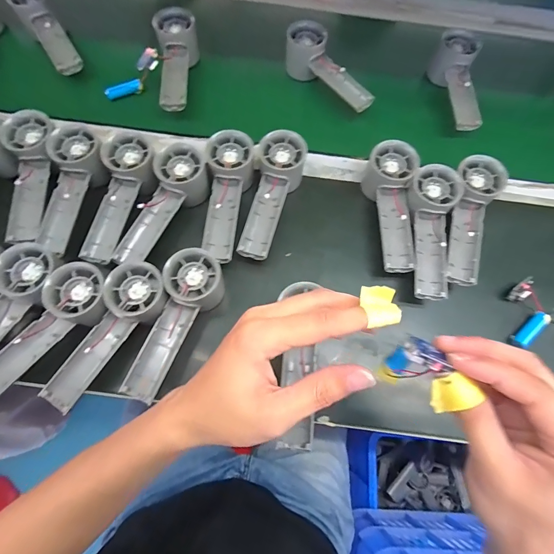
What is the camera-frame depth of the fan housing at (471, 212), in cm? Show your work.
Edges: (484, 155), (468, 286)
True size across the line of sight ≈ 15.6 cm
Apparent size = sqrt((484 - 468)^2 + (286 - 155)^2) = 132 px
Focal length ≈ 330 px
Depth = focal length * true size / apparent size = 330 * 15.6 / 132 = 39.0 cm
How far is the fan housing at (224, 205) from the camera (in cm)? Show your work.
Edges: (231, 129), (225, 263)
True size across the line of sight ≈ 16.5 cm
Apparent size = sqrt((231 - 225)^2 + (263 - 129)^2) = 134 px
Depth = focal length * true size / apparent size = 330 * 16.5 / 134 = 40.6 cm
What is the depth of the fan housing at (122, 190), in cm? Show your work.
Edges: (135, 132), (107, 264)
True size across the line of sight ≈ 16.0 cm
Apparent size = sqrt((135 - 107)^2 + (264 - 132)^2) = 135 px
Depth = focal length * true size / apparent size = 330 * 16.0 / 135 = 39.1 cm
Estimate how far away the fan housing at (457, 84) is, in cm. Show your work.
Edges: (457, 29), (457, 131)
True size across the line of sight ≈ 15.0 cm
Apparent size = 131 - 29 = 102 px
Depth = focal length * true size / apparent size = 330 * 15.0 / 102 = 48.5 cm
